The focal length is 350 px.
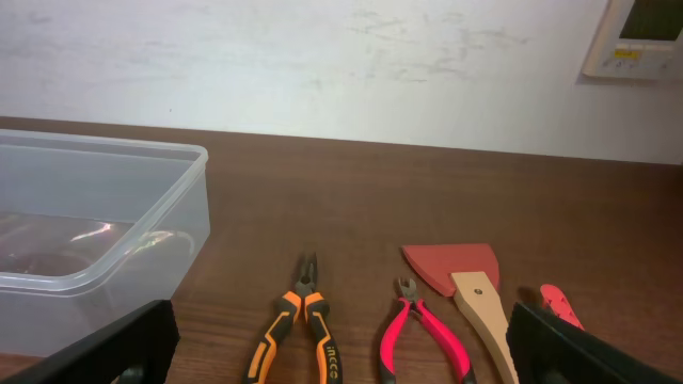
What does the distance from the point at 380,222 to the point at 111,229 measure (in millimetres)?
313

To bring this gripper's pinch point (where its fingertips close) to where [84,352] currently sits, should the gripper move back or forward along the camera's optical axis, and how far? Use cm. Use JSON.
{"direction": "back", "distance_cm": 3.1}

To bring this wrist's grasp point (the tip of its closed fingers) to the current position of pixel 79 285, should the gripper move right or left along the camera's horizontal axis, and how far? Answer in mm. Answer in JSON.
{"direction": "left", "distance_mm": 148}

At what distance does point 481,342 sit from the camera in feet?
0.931

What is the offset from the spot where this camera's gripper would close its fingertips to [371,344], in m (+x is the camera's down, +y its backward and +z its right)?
(0.089, -0.184, 0.027)

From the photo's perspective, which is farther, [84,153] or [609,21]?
[609,21]

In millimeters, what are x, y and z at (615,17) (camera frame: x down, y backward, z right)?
(-246, -488, 394)

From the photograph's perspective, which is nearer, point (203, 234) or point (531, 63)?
point (203, 234)

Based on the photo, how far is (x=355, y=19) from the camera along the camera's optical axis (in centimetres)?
52.8

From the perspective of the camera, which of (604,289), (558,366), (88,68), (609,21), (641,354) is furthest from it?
(88,68)

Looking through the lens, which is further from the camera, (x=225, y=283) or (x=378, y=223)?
(x=378, y=223)

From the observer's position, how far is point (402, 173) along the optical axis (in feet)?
1.753

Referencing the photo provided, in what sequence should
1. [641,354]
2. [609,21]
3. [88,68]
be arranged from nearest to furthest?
[641,354]
[609,21]
[88,68]

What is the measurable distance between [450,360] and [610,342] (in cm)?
14.3

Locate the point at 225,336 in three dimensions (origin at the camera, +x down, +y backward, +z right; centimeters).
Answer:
(11.8, -28.0, -9.1)

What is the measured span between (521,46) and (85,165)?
607 millimetres

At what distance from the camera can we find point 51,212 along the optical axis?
0.411m

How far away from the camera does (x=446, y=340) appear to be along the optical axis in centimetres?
27.2

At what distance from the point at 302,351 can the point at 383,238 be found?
0.165m

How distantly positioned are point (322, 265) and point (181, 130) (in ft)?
1.428

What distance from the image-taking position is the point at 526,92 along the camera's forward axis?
0.562 m

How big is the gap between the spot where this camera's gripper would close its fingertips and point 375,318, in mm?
222

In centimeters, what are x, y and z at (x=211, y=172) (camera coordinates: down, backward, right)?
(-2.7, -50.9, -18.6)

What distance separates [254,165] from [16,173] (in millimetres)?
277

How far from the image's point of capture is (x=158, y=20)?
1.826 feet

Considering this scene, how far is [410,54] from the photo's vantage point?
1.797 feet

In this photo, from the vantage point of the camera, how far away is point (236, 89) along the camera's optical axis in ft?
1.982
